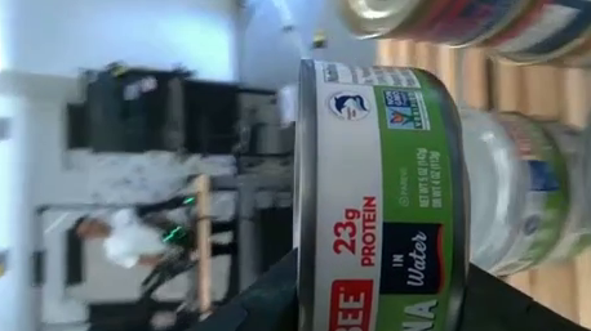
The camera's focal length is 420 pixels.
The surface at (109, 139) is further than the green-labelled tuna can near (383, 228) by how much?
265 cm
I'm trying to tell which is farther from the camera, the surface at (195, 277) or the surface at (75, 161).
The surface at (75, 161)
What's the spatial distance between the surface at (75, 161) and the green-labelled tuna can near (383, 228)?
427 cm
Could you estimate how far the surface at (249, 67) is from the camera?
444 cm
